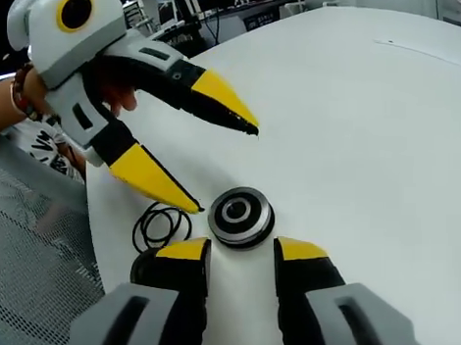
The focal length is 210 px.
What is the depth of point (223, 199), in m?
0.138
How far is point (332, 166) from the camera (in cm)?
15.3
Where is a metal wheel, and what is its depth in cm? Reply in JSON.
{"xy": [241, 218], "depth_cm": 12.2}
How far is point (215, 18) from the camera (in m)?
2.011
